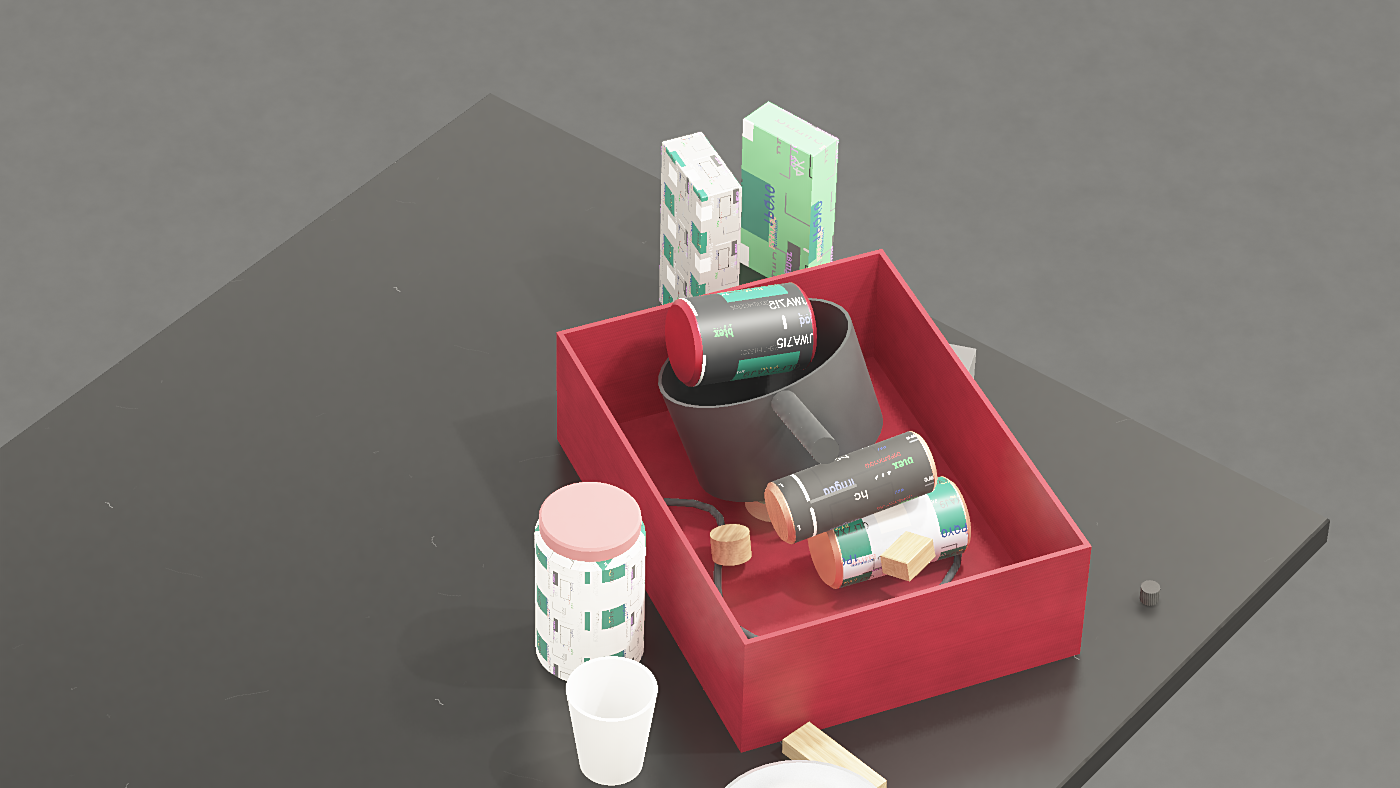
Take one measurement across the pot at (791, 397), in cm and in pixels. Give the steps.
Real size ≈ 16.5 cm
Endpoints: (682, 443), (865, 366)
Apparent size = √((865 − 682)² + (443 − 366)²) = 199 px
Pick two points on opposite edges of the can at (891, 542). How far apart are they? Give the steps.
Real size ≈ 13.2 cm
Endpoints: (820, 576), (966, 507)
Apparent size = √((966 − 820)² + (576 − 507)²) = 161 px
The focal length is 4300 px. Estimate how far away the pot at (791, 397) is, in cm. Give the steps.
Distance from the camera = focal length × real size / apparent size = 4300 × 16.5 / 199 = 356.5 cm
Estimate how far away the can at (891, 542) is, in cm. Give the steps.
Distance from the camera = focal length × real size / apparent size = 4300 × 13.2 / 161 = 352.5 cm
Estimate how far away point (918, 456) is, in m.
3.483
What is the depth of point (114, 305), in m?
5.213
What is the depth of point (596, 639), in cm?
342.0
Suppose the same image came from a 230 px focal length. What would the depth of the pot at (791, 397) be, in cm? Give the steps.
Distance from the camera = focal length × real size / apparent size = 230 × 16.5 / 199 = 19.1 cm
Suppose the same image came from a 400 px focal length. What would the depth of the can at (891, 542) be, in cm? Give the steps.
Distance from the camera = focal length × real size / apparent size = 400 × 13.2 / 161 = 32.8 cm
